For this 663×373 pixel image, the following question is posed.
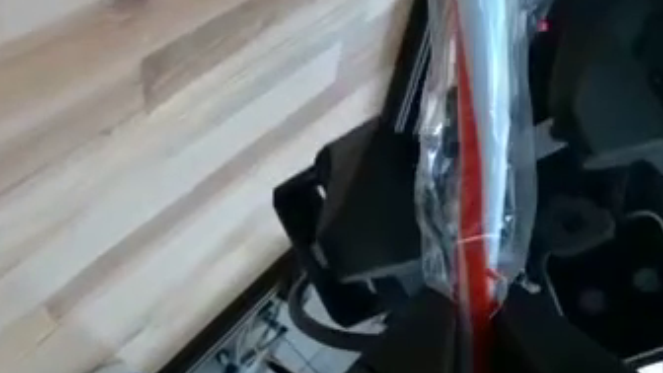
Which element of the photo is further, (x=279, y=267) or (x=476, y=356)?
(x=279, y=267)

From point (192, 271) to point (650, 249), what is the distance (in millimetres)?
409

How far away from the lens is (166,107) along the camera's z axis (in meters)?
0.371

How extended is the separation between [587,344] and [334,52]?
442 mm

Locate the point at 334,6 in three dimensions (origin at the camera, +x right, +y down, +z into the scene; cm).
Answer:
(0.3, -12.6, 45.8)

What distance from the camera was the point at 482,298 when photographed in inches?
3.61

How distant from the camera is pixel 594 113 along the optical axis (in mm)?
158

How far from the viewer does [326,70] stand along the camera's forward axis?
510 millimetres

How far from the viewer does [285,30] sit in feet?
1.393

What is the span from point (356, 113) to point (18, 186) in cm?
35.7

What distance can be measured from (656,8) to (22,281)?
1.100ft

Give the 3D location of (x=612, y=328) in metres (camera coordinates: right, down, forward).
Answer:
(0.089, 0.045, 0.193)

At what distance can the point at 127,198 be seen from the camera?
1.300 ft

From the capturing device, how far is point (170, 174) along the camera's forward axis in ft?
1.378

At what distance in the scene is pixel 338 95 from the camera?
559 millimetres

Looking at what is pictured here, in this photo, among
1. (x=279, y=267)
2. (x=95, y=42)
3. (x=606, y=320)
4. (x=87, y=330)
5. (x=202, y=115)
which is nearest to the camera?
(x=606, y=320)

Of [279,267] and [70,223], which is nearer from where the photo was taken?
[70,223]
